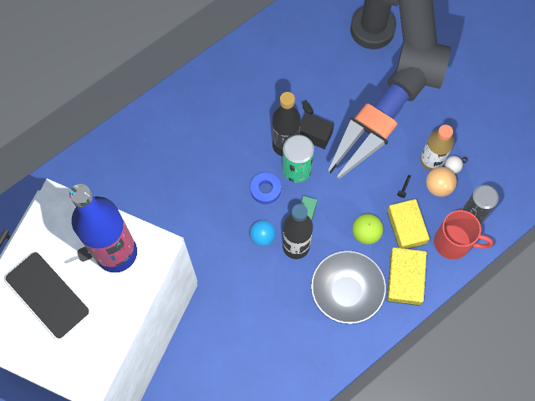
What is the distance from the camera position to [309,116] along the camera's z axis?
1.856 meters

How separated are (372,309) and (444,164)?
388 mm

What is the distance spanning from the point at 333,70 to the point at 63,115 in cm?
119.5

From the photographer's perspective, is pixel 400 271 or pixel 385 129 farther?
pixel 400 271

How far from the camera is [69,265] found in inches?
57.71

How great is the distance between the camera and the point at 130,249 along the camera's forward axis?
4.643ft

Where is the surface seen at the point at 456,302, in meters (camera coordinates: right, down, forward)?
(0.591, 0.317, 2.569)

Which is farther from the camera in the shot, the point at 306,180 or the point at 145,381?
the point at 306,180

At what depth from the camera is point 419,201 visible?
1838 millimetres

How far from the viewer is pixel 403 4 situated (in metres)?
1.519

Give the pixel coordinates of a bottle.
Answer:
[102,230]

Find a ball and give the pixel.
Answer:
[441,181]

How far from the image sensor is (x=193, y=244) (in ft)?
5.923

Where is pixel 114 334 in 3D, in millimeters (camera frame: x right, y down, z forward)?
(-264, 232, 1423)

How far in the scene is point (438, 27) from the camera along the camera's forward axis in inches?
78.40

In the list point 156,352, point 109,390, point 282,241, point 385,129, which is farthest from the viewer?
point 282,241

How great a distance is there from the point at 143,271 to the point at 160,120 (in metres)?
0.544

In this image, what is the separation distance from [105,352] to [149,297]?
0.387 ft

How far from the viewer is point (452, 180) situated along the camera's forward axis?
1.791 meters
